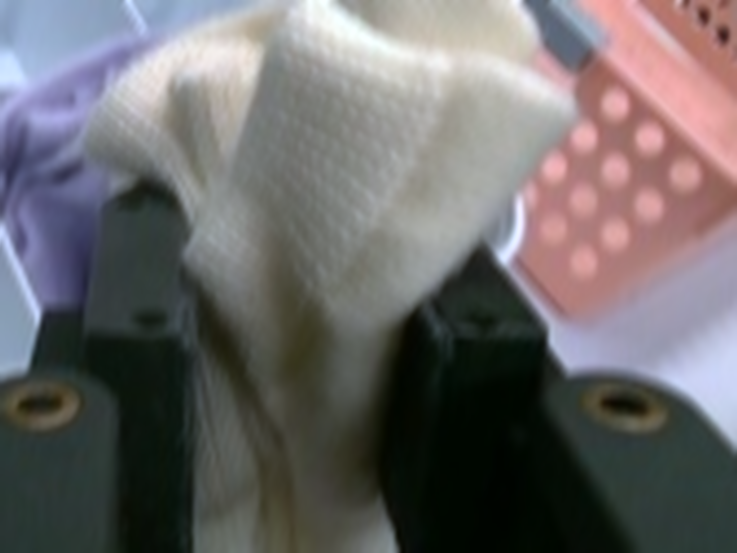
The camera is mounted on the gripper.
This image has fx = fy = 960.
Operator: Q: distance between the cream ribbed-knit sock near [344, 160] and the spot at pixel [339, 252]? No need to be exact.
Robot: 8 mm
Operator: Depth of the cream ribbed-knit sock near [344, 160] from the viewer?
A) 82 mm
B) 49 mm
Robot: A) 82 mm
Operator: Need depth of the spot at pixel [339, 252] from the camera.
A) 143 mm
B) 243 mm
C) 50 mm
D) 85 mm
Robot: D) 85 mm
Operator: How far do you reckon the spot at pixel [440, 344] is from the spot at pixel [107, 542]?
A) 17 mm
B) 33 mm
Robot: B) 33 mm
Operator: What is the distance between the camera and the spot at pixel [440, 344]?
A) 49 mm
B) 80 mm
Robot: B) 80 mm
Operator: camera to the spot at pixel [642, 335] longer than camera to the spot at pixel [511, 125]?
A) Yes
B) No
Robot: A) Yes
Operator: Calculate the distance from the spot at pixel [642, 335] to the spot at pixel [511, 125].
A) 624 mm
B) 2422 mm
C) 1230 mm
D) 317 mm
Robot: D) 317 mm
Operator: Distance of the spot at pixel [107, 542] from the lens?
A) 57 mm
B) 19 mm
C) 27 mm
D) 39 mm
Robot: A) 57 mm
